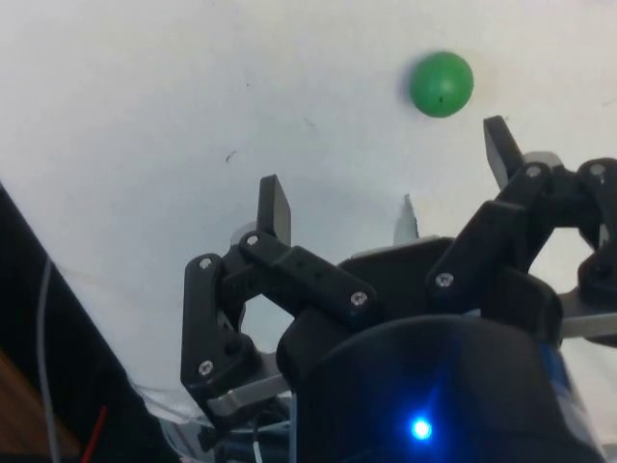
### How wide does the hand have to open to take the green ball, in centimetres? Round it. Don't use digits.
four centimetres

